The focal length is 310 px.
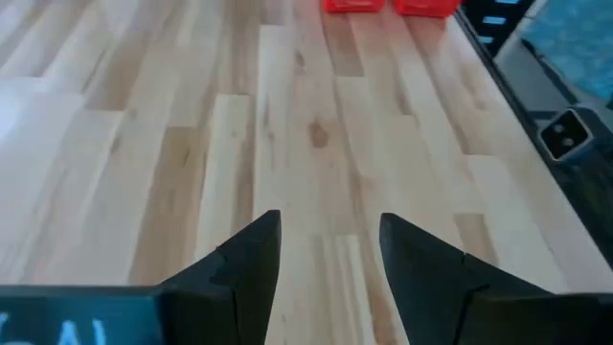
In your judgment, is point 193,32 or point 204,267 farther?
point 193,32

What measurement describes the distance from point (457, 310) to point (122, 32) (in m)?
0.460

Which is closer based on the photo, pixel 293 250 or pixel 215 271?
pixel 215 271

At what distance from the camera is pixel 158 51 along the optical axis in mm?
367

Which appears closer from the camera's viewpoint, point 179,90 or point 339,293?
point 339,293

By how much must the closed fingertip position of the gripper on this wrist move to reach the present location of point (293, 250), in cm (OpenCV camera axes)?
(-2.2, 4.0, 13.6)

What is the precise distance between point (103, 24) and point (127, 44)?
0.176ft

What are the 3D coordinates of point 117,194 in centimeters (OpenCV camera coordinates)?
(-16.0, 1.5, 25.7)

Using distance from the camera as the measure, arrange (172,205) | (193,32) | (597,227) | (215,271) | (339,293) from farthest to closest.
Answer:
(193,32) → (597,227) → (172,205) → (339,293) → (215,271)

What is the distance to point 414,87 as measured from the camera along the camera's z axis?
0.382m

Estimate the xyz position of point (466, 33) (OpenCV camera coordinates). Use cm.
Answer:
(24.4, -22.0, 47.4)

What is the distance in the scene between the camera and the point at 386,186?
0.953ft

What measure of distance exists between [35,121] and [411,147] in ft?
1.201

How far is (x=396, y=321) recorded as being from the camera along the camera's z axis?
8.79 inches

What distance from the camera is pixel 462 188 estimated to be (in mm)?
298

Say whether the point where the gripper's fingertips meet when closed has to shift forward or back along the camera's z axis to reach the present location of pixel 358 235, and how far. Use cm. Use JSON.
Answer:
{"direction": "forward", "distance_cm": 14.9}

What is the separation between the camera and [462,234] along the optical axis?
0.884ft

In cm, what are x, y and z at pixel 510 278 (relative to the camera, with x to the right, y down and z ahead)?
(4.1, 2.1, 6.3)

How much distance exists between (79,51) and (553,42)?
9.466 feet

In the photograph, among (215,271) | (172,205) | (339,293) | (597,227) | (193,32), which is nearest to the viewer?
(215,271)

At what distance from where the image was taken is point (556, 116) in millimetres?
323

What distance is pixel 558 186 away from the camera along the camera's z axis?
31.3 centimetres

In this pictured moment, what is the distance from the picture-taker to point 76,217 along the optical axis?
0.792 feet

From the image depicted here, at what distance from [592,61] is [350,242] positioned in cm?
252.8

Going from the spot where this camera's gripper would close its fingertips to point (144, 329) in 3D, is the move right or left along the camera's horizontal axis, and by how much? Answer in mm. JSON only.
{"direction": "left", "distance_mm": 29}

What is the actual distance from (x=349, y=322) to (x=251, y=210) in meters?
0.116

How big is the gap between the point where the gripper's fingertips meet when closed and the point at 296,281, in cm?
13.8
